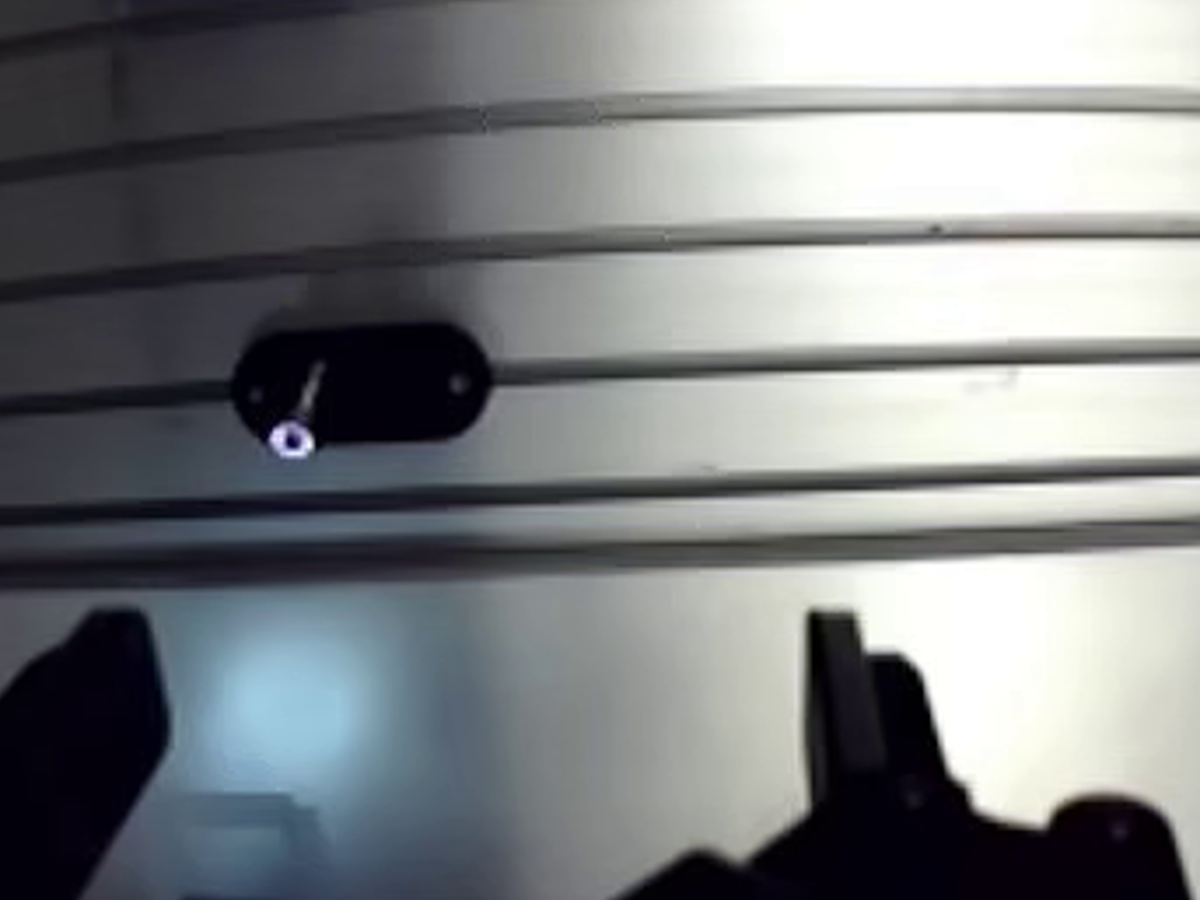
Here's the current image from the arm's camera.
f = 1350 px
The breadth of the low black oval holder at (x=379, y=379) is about 45 mm.
